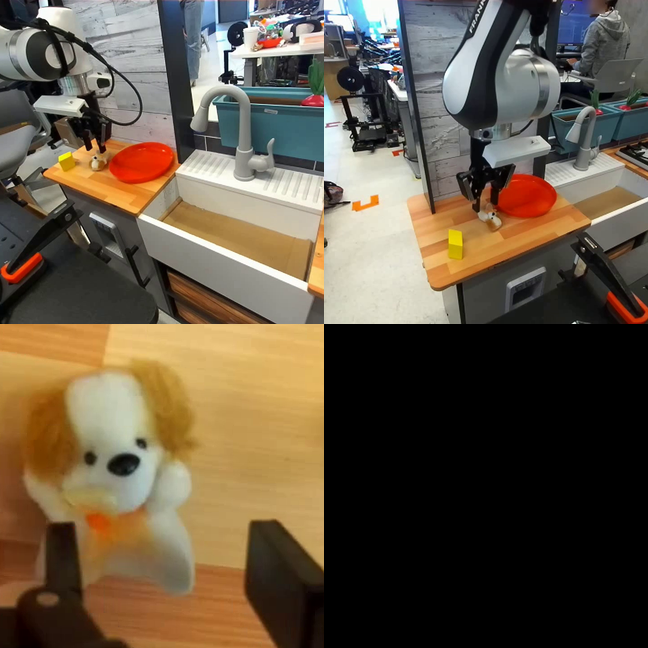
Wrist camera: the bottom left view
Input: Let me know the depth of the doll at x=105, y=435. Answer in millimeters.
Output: 185 mm.
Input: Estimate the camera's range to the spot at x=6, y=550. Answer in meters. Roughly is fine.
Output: 0.21 m.
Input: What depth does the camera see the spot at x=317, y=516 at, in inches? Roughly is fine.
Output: 9 in.
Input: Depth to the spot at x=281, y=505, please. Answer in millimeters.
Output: 232 mm.
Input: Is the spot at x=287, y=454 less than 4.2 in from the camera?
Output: No.
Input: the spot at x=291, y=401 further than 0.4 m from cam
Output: No.
